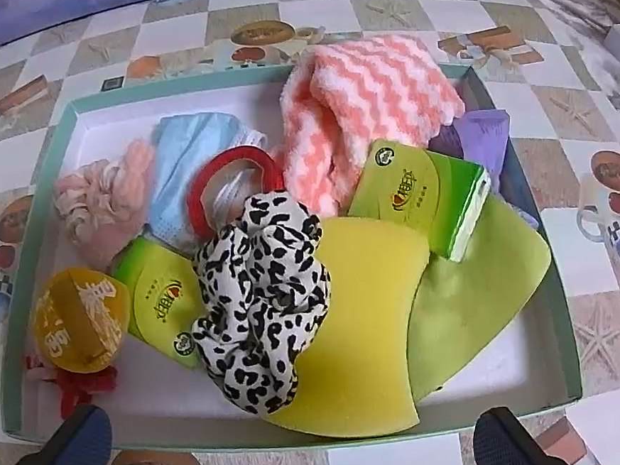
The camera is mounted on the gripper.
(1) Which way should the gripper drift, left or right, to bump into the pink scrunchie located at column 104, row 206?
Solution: Left.
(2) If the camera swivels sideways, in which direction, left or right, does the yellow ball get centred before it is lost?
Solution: Left.
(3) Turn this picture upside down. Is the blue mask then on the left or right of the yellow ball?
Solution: Left.
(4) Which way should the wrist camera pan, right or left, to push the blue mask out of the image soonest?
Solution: Right.
